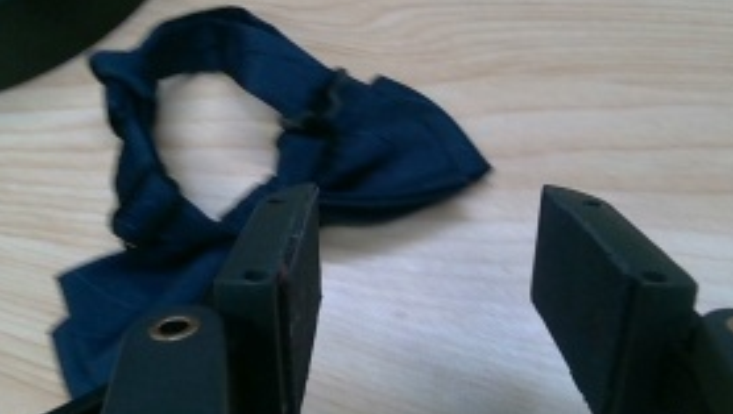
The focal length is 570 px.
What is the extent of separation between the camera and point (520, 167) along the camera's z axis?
0.158 meters

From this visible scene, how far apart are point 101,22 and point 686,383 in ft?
0.688

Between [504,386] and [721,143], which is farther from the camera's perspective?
[721,143]

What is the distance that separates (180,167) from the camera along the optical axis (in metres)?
0.172

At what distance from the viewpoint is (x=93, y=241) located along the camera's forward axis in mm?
161

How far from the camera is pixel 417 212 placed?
154 mm

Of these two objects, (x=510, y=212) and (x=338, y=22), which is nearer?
(x=510, y=212)

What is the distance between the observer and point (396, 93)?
0.169 meters

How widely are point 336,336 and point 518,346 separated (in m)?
0.043

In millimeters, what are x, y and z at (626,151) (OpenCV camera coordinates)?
(72, -15, 157)

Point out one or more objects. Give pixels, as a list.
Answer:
- bow tie [259, 143]

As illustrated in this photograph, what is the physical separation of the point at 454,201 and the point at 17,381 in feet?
0.388

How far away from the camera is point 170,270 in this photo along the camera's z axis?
13.3cm

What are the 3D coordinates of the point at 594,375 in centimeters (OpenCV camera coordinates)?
(3.3, 2.4, 8.1)

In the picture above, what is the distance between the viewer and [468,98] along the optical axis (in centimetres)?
17.4

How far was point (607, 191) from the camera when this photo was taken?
15.1 cm

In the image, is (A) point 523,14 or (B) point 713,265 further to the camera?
(A) point 523,14

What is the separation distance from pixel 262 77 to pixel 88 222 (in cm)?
6.5
